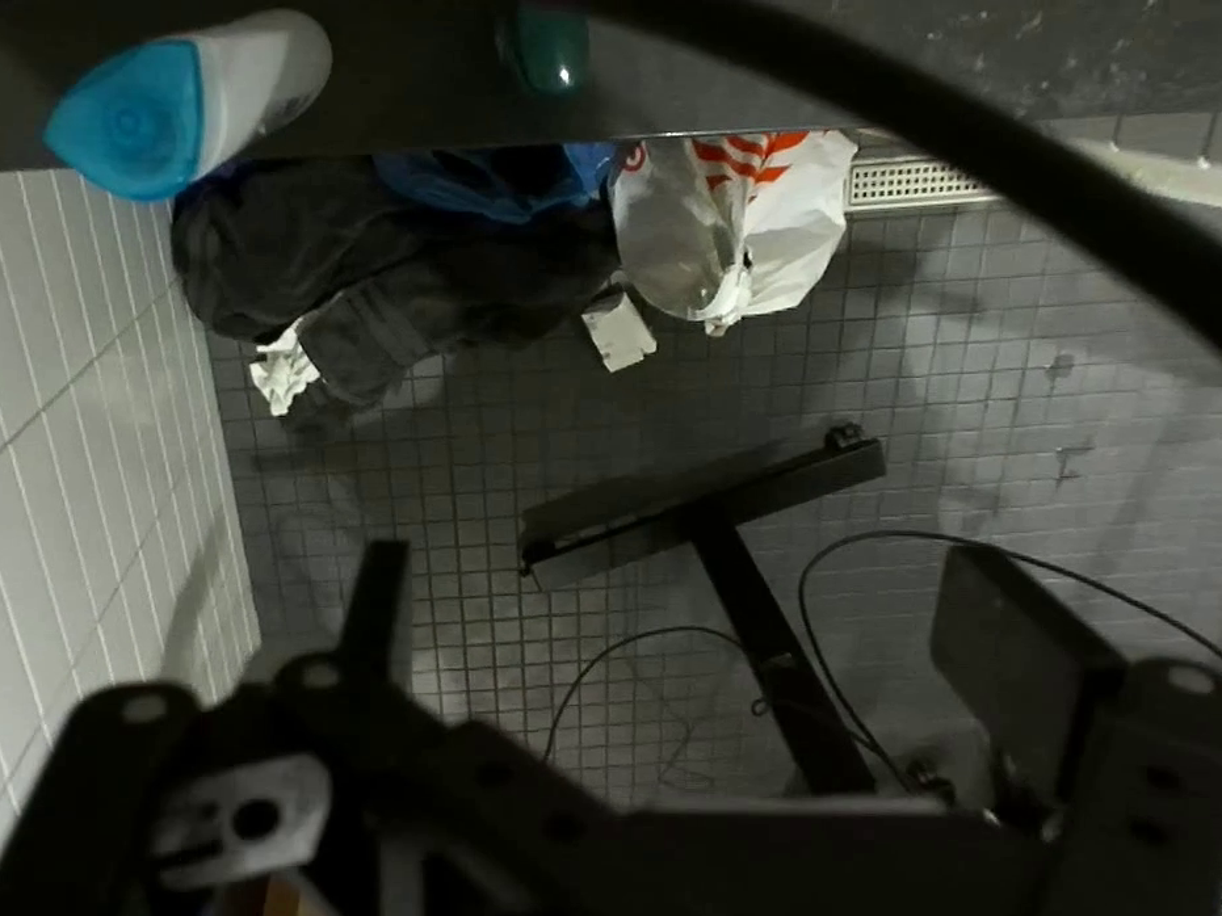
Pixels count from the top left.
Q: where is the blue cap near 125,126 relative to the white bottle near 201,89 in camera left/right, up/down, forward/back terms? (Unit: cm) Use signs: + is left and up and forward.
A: +2.0, -1.1, -0.3
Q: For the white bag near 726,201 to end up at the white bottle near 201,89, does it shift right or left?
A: left
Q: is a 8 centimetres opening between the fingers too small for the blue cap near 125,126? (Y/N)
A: N
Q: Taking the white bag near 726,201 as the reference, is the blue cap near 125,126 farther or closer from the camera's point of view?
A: closer
